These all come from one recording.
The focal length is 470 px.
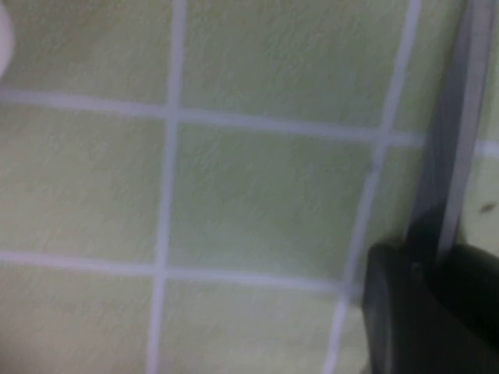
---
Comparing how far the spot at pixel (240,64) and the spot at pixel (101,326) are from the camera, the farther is the spot at pixel (101,326).
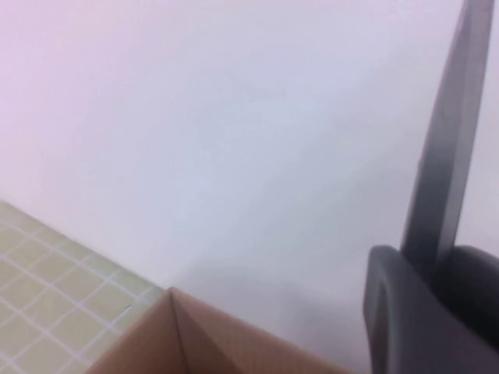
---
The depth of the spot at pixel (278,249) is 41.7 centimeters.
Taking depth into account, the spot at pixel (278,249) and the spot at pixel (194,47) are 18.6 centimeters apart.
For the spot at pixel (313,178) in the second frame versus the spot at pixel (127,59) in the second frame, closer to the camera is the spot at pixel (313,178) in the second frame.
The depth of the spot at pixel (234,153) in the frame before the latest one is 12.1 centimeters.
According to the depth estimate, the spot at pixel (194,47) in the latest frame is 37.5 centimeters from the camera.
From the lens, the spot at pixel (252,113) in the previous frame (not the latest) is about 11.7 centimeters away.
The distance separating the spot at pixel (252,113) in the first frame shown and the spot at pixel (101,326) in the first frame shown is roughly 8.0 centimeters.
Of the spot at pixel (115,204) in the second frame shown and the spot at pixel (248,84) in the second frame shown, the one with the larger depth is the spot at pixel (115,204) in the second frame shown.
